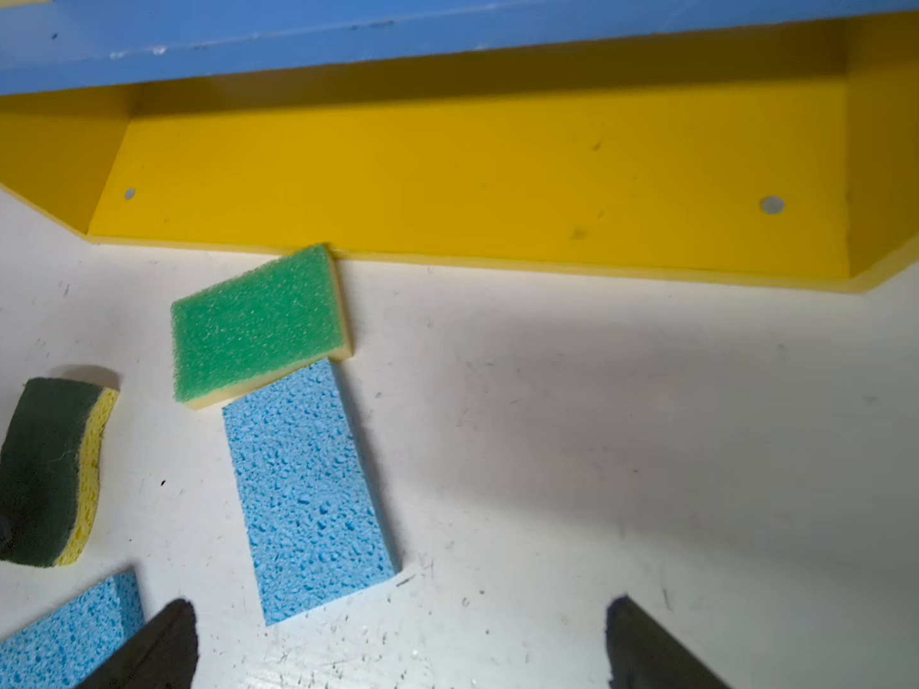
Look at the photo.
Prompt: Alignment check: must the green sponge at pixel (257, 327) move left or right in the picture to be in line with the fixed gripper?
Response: right

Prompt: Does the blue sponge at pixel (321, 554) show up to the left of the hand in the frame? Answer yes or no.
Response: Yes

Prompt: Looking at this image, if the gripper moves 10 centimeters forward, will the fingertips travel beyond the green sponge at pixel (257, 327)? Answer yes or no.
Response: No

